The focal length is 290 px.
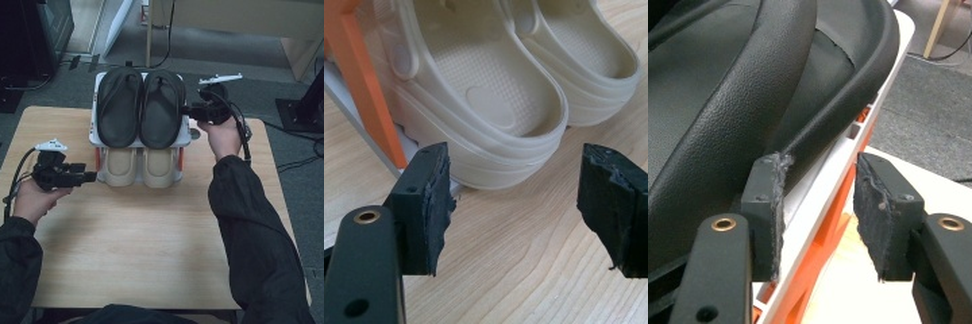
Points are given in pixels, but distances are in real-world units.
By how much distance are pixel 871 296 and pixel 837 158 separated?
178mm

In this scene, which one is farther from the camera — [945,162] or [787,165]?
[945,162]

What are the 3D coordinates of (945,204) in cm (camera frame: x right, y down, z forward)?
(14.1, 4.4, 31.3)

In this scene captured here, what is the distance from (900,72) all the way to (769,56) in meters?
1.419

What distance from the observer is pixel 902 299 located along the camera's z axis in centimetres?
26.3

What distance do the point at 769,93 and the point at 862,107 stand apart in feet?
0.183

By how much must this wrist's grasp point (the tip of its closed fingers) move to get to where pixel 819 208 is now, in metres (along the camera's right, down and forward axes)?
(0.001, 0.014, 0.016)

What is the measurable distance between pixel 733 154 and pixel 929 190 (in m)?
0.268

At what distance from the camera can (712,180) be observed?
0.345 ft

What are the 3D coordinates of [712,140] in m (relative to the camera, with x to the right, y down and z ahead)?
(-0.035, -0.007, 0.103)

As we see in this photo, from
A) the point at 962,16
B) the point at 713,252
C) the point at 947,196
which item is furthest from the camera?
the point at 962,16

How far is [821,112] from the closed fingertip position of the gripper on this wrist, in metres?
0.036

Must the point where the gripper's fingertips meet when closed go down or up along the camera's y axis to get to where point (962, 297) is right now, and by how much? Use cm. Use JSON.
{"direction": "down", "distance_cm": 1.8}

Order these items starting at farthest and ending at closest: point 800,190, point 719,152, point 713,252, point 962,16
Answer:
point 962,16 → point 800,190 → point 719,152 → point 713,252

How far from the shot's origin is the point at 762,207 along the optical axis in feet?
0.231

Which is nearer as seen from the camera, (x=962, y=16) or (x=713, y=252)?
(x=713, y=252)

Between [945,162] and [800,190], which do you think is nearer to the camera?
[800,190]

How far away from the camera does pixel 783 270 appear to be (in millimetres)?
114

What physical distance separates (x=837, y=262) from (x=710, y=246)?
239mm

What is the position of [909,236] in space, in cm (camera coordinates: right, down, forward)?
(2.5, 1.9, 7.6)

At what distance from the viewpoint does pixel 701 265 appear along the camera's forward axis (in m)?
0.055

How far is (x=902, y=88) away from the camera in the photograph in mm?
1341

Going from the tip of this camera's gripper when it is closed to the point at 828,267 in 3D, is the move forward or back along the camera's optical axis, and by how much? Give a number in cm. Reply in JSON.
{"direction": "forward", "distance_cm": 16.5}

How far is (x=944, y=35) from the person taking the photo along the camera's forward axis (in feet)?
5.100

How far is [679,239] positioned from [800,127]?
69mm

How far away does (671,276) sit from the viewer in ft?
0.204

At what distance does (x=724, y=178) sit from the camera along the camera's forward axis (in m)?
0.104
